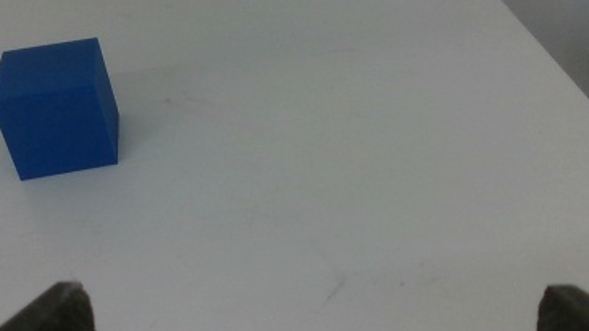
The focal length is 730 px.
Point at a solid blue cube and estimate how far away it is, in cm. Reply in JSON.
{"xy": [54, 102], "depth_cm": 36.0}
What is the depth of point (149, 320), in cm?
30.1
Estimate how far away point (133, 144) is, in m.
0.41
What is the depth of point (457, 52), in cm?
45.5
